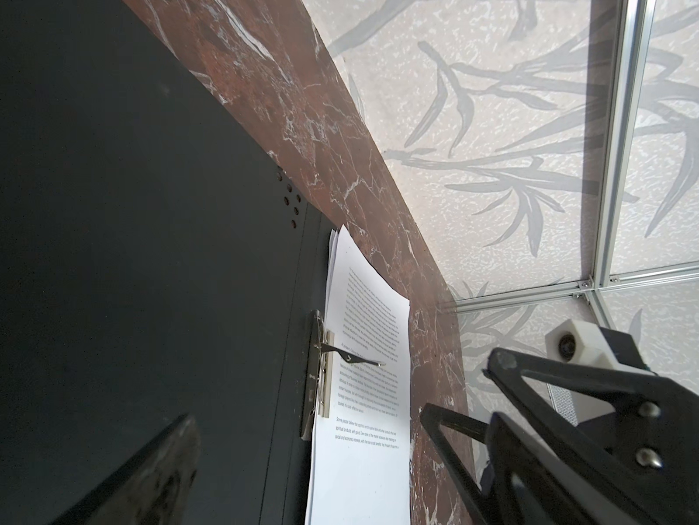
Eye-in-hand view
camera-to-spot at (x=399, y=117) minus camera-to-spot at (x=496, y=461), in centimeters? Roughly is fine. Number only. 47
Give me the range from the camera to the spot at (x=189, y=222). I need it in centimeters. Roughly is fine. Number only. 18
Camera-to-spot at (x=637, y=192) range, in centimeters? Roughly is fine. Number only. 63
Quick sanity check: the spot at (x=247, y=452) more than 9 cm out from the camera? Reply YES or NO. YES
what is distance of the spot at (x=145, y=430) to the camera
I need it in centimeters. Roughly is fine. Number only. 14
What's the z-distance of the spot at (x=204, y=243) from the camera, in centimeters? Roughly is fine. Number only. 19
